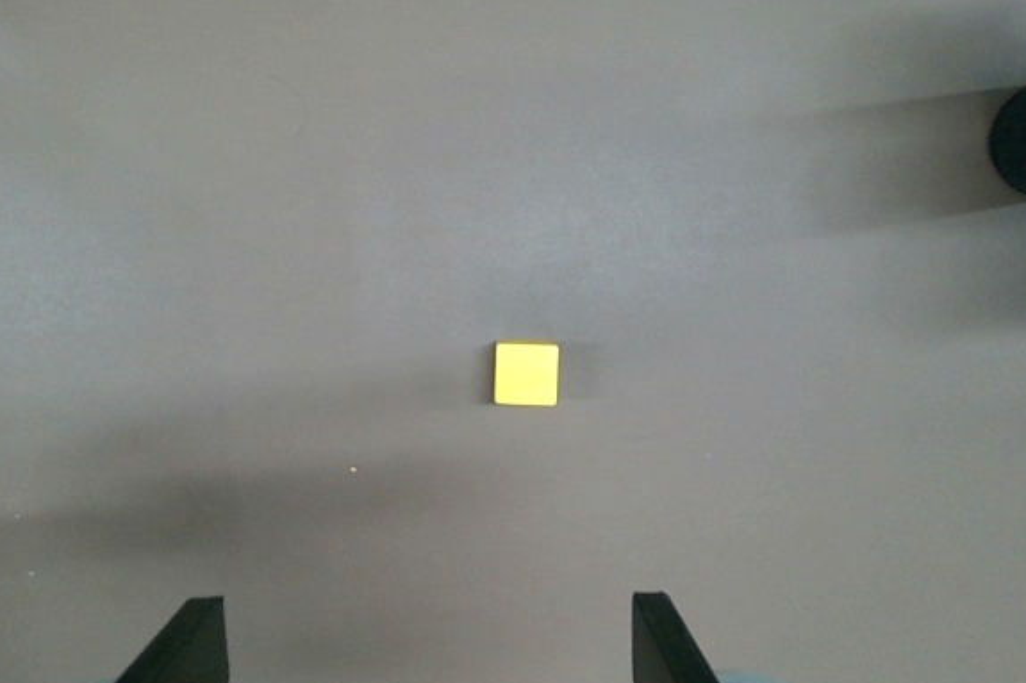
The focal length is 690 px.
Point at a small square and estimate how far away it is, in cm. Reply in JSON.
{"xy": [525, 366], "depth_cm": 55.0}
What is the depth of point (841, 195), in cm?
57.5
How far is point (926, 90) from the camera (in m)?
0.56
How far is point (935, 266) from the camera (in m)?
0.58
